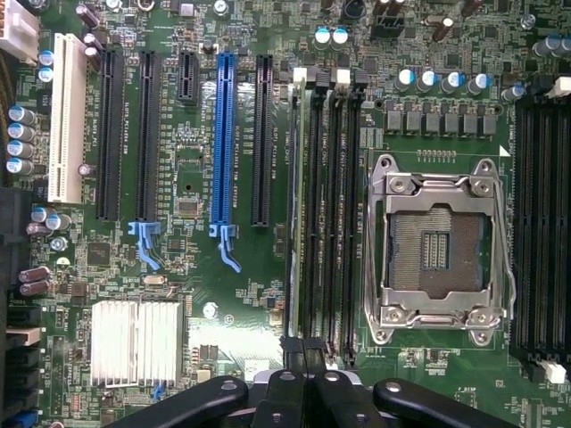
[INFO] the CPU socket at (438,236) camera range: 190 millimeters
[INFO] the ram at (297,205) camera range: 186 millimeters
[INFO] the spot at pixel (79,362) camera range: 188 millimeters
